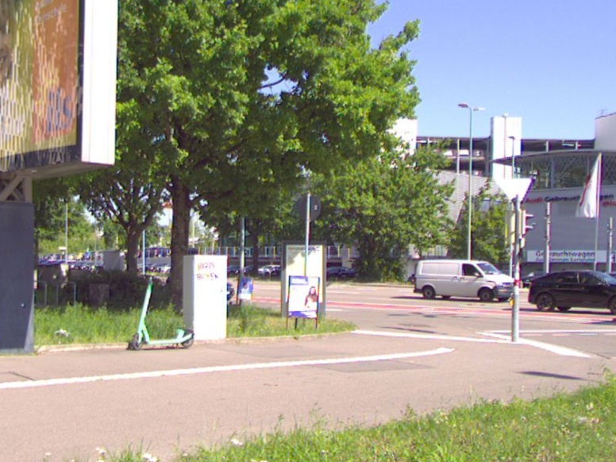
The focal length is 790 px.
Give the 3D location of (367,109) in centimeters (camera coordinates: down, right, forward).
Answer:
(-283, 135, 1984)

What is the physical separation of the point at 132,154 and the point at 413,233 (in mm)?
44483

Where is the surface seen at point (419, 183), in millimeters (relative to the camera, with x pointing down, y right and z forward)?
(-3442, 8279, 64137)

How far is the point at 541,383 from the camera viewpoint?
998cm

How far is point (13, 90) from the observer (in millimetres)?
10587

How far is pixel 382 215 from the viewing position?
6387 cm

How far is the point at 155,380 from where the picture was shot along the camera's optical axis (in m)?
8.98

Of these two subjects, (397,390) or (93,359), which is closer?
(397,390)

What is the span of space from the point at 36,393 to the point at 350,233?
5725 cm

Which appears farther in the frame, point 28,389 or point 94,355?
point 94,355

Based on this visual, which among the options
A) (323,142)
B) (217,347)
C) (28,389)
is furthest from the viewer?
(323,142)

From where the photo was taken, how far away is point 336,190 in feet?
209

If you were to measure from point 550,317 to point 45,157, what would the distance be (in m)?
23.5

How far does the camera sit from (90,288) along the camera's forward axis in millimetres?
27300

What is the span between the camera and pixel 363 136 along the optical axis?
23.3 meters

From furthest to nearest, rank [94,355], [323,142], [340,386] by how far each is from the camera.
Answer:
1. [323,142]
2. [94,355]
3. [340,386]

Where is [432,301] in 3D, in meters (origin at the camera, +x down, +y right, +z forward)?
(3.12, 5.50, 37.88)

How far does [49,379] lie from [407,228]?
5477 centimetres

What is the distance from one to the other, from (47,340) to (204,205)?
13.0 m

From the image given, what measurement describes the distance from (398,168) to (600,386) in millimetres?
55241

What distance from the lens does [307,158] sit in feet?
77.4

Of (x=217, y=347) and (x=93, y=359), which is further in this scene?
(x=217, y=347)

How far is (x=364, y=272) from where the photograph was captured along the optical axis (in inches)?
2668
